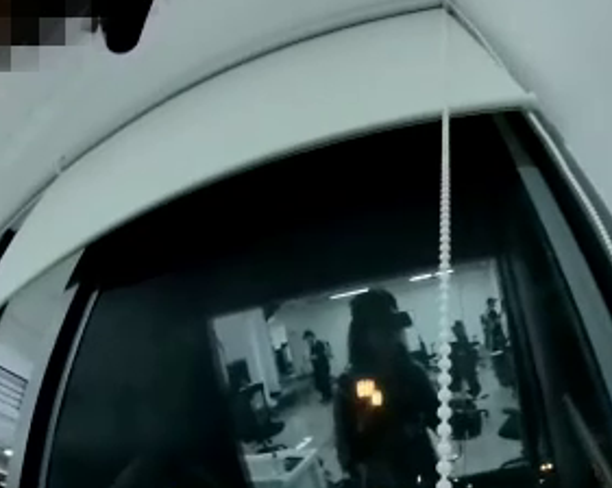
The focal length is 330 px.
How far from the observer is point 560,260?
27.9cm

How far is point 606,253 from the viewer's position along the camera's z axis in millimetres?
235

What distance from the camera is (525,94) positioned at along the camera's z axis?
1.486 ft

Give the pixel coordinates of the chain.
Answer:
(445,330)

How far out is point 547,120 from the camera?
403 millimetres

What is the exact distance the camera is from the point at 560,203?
1.058ft

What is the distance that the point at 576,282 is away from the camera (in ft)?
0.839
